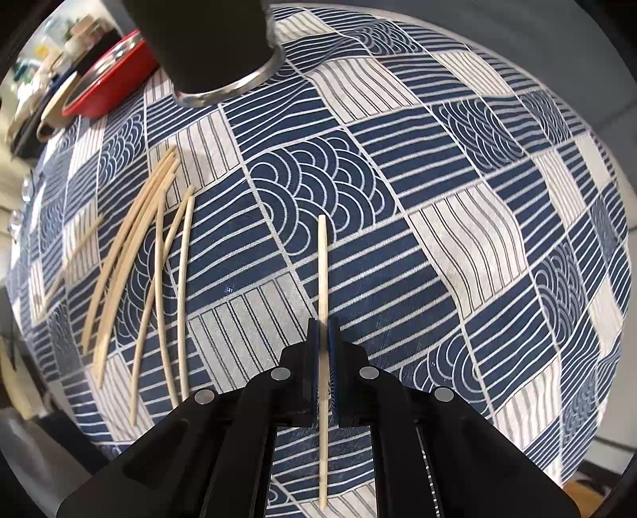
Prompt: Depth estimate for the spot at column 401, row 208, please. Roughly is fine.
Response: Close to 14 centimetres.

Prompt: Camera distance of the spot at column 299, row 144? Roughly is fine.
Response: Roughly 15 centimetres from the viewpoint.

Prompt: Checking: how far is the spot at column 301, row 61 from my camera right now? Roughly is fine.
Response: Close to 17 centimetres.

Prompt: What's the depth of the spot at column 488, row 177 in this frame? Roughly is fine.
Response: Its depth is about 14 centimetres.

Prompt: Give me the depth of the spot at column 382, row 102. Roughly is fine.
Response: It's about 15 centimetres away.

Prompt: what depth is the spot at column 304, row 155 at
Roughly is fine.
Response: About 15 centimetres.

